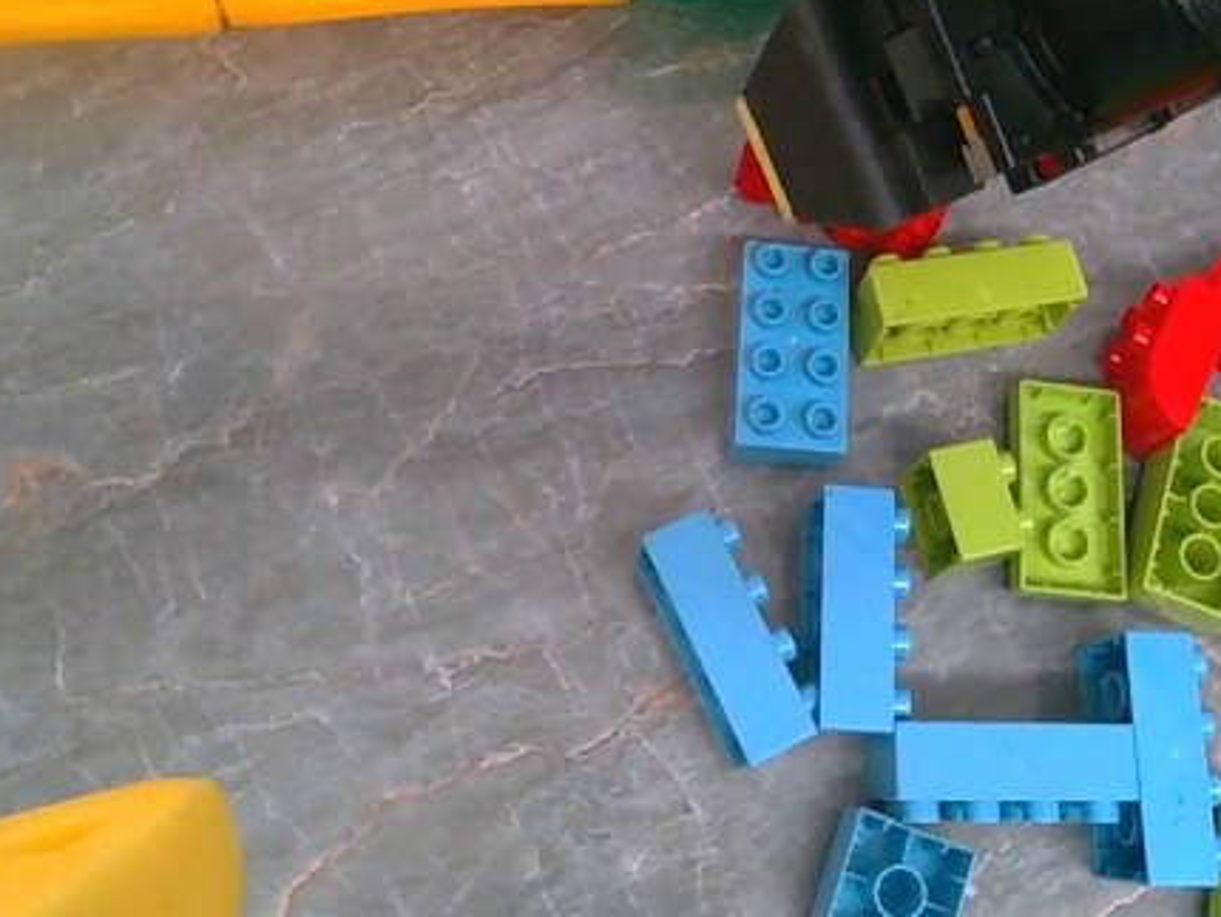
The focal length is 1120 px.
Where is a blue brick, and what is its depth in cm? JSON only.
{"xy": [736, 660], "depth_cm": 28.0}
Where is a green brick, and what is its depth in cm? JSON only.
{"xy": [1205, 486], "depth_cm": 32.2}
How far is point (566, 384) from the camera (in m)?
0.33
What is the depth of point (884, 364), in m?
0.34
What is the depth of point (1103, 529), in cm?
32.9
